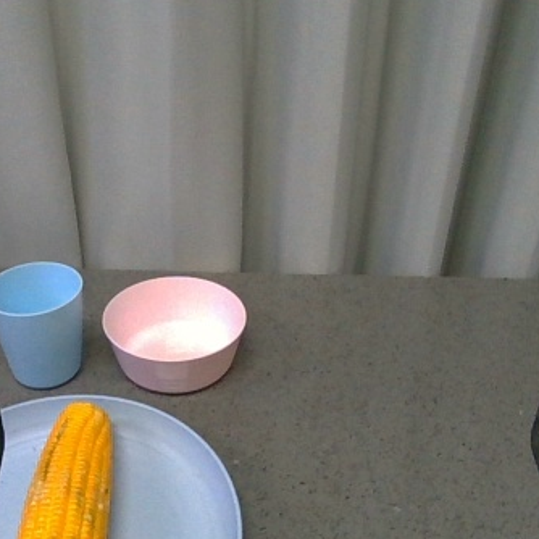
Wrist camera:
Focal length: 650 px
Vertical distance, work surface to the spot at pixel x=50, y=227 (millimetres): 52
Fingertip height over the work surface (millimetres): 280
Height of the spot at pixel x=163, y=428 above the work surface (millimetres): 22
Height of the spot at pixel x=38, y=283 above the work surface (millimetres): 69
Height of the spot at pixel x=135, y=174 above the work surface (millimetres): 109
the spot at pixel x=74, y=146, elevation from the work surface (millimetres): 135
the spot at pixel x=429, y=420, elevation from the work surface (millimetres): 0
